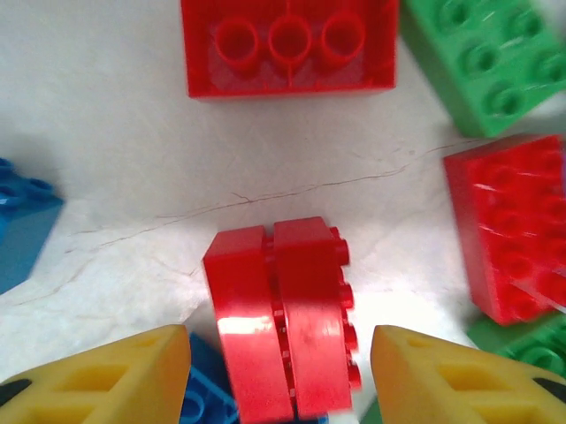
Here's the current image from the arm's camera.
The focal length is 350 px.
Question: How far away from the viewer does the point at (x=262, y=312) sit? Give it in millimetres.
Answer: 106

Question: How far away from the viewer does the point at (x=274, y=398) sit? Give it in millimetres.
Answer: 116

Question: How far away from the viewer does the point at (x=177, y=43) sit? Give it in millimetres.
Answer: 123

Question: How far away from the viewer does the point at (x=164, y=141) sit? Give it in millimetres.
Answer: 131

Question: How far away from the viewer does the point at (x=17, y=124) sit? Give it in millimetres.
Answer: 129

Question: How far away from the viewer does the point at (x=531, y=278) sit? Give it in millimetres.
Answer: 122

